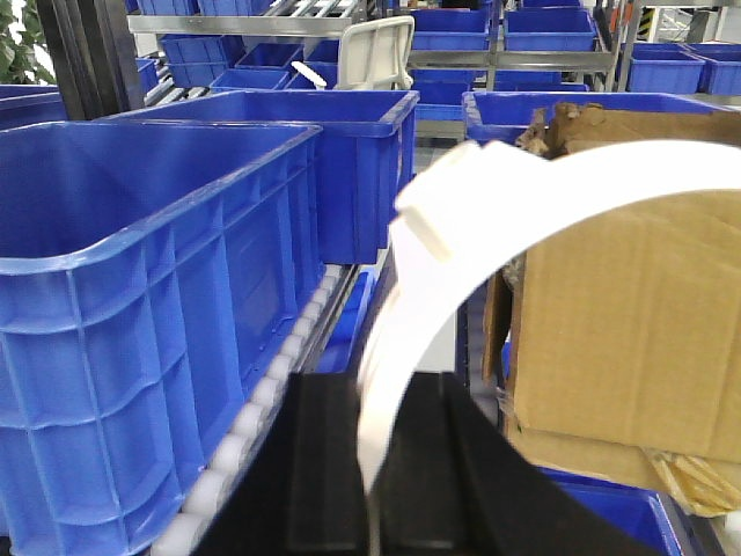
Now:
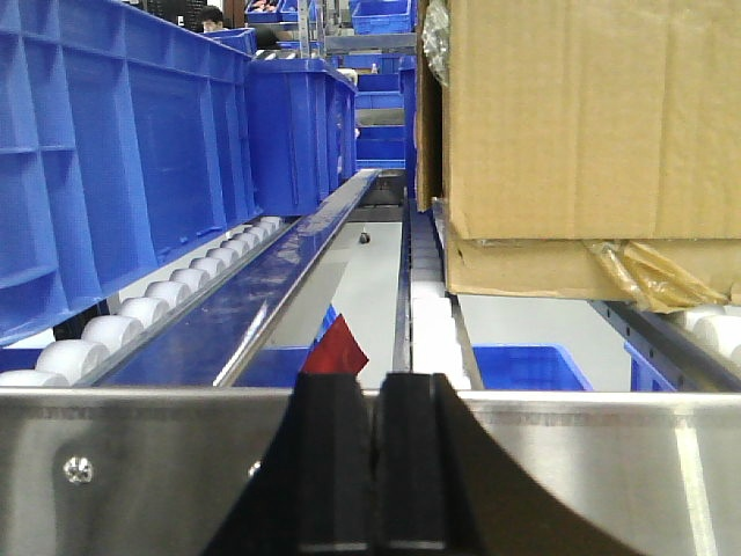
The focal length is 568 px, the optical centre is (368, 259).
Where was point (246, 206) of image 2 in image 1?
[312, 273]
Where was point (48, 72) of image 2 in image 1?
[164, 292]
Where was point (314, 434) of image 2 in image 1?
on the gripper
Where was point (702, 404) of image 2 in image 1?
out of view
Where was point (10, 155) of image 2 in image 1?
[138, 391]
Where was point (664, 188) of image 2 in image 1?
[720, 416]
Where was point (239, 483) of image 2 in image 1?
out of view
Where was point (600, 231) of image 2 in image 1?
[655, 442]
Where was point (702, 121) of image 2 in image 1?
out of view
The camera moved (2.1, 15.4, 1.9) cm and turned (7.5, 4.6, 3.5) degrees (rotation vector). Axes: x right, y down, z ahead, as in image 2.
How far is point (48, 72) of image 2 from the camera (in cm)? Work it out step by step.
Match in image 1: (164, 292)
Lens distortion: small
Corrected for the turn = (164, 292) rotated by (-7.5, -4.6, -3.5) degrees = (111, 385)
Shift in y = 385 - 72 = 313 px
Pixels from centre = 385 - 259 = 126 px
Depth = (focal length * move down - pixels from centre * move ahead) / shift = (568 * 15.4 - 126 * 1.9) / 313 = (8747.2 - 239.4) / 313 = 8507.8 / 313 = 27.2 cm
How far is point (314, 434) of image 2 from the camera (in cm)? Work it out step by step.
Match in image 1: it moves with the camera, so can't triangulate
Estimated depth ~ 8.8 cm
